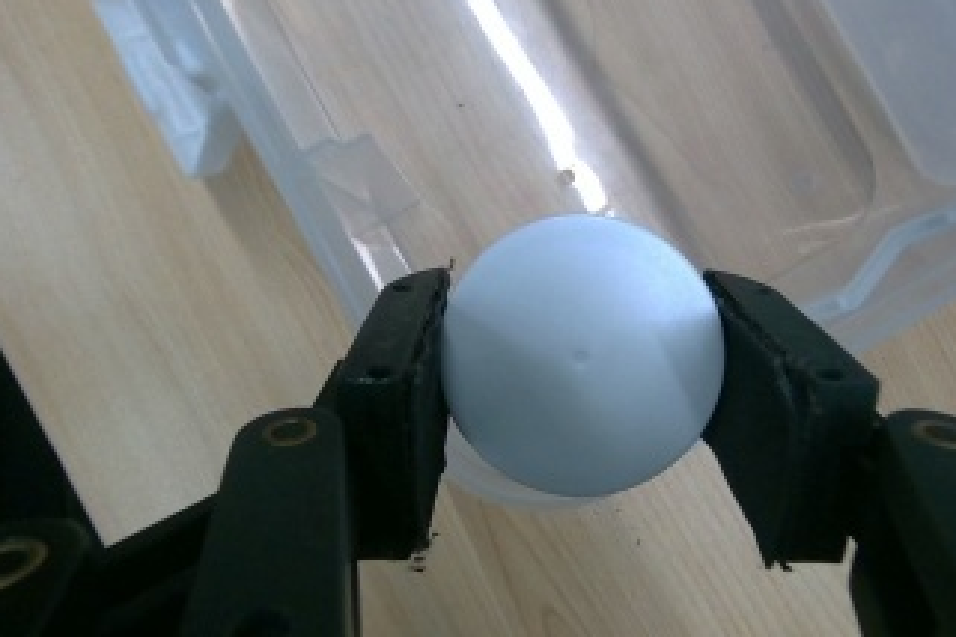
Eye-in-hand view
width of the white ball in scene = 3.8 cm.
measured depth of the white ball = 8.4 cm.
